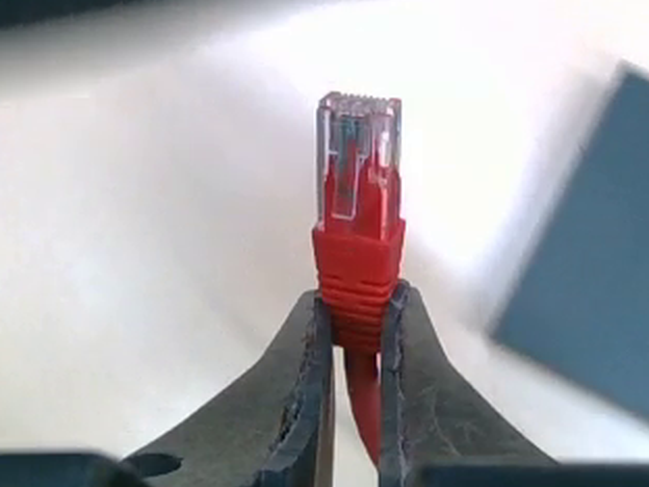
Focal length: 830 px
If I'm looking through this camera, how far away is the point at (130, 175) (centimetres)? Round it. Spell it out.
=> thirty-one centimetres
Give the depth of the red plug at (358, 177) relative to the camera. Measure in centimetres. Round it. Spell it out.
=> thirteen centimetres
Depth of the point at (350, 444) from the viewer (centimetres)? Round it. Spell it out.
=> twelve centimetres
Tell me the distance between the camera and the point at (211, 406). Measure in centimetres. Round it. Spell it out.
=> nine centimetres
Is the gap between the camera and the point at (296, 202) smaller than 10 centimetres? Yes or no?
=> no
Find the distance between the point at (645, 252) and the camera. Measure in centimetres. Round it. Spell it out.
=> twenty-five centimetres
